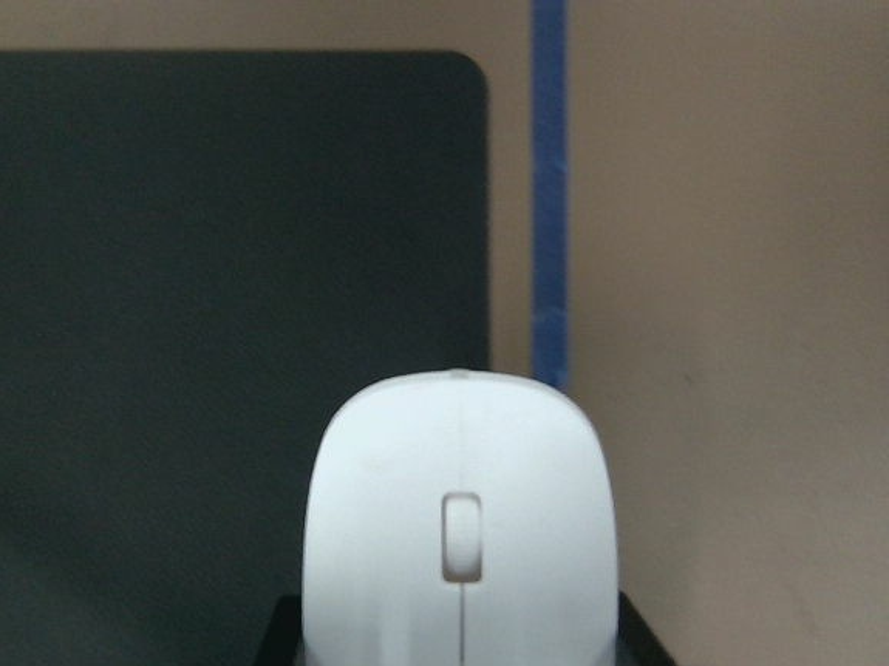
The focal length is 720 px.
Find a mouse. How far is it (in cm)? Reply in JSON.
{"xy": [459, 558], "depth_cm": 12.7}
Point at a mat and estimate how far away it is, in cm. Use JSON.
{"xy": [180, 277], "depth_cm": 19.1}
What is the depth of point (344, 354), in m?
0.191
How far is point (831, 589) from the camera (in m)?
0.195
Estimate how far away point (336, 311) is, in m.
0.191
